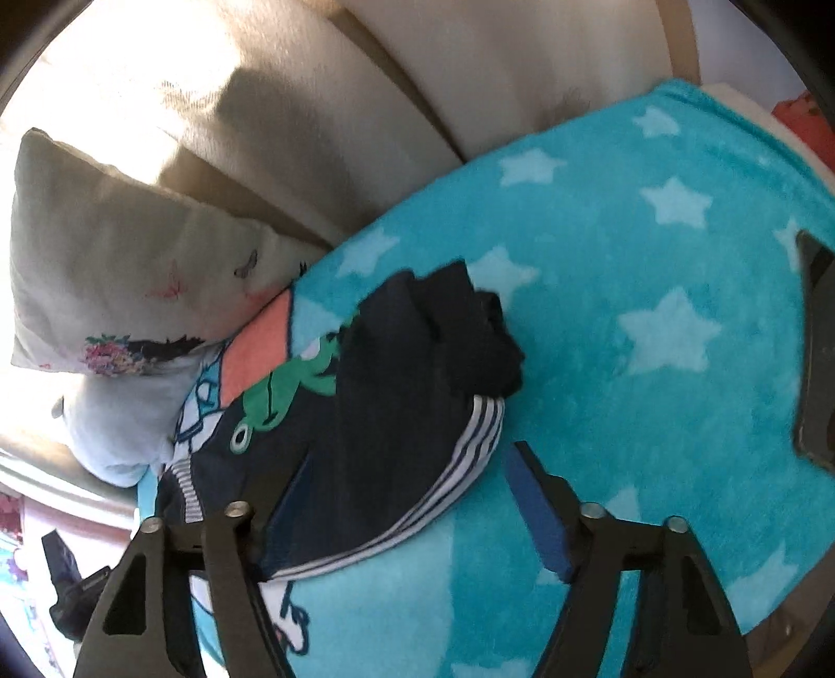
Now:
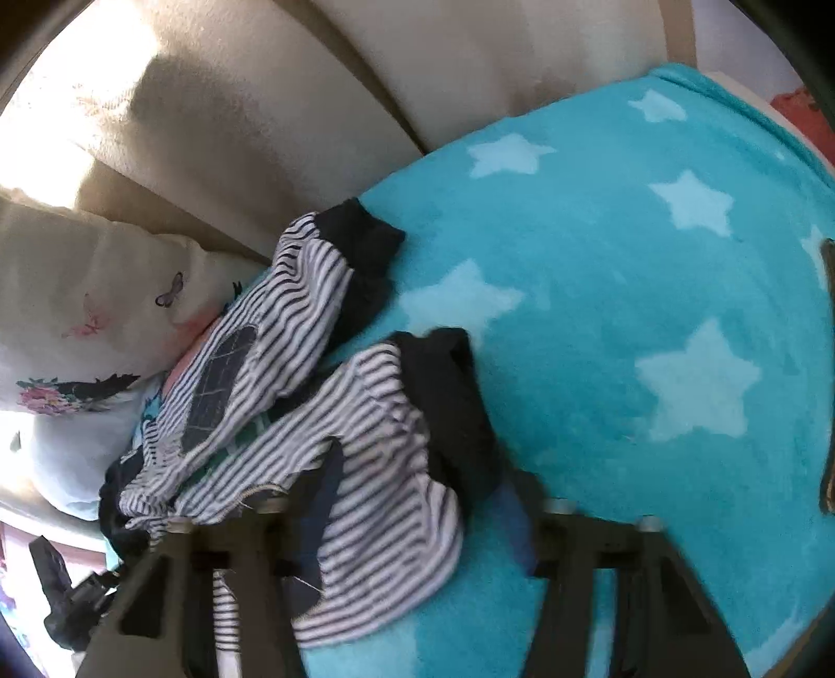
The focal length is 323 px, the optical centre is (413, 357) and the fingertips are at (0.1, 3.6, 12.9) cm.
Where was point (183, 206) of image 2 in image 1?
[262, 195]
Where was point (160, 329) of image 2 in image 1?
[234, 298]
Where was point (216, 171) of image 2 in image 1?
[291, 169]
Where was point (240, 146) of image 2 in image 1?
[312, 150]
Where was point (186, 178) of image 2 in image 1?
[265, 172]
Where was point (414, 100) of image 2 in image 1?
[455, 118]
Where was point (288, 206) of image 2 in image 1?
[351, 202]
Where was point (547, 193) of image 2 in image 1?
[560, 197]
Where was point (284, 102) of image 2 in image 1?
[350, 116]
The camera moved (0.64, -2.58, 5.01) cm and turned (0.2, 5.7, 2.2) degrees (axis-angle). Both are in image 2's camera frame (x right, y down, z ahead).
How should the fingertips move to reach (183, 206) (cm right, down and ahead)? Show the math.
Match in image 1: (262, 195)
Lens distortion: too large to triangulate
Depth by eye ≈ 17.2 cm
Right of the camera ≈ -16.9 cm
Down from the camera ≈ -11.1 cm
From the fingertips = (right, down, depth) - fingertips = (-16.9, -11.1, 17.2) - (0.1, 3.6, 12.9) = (-17.0, -14.7, 4.3) cm
If I closed now, would that point be between the fingertips? no
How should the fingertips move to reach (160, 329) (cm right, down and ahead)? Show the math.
Match in image 1: (234, 298)
Lens distortion: too large to triangulate
Depth by eye ≈ 20.7 cm
Right of the camera ≈ -21.1 cm
Down from the camera ≈ -2.3 cm
From the fingertips = (right, down, depth) - fingertips = (-21.1, -2.3, 20.7) - (0.1, 3.6, 12.9) = (-21.2, -5.9, 7.8) cm
If I closed now, would that point be between the fingertips? no
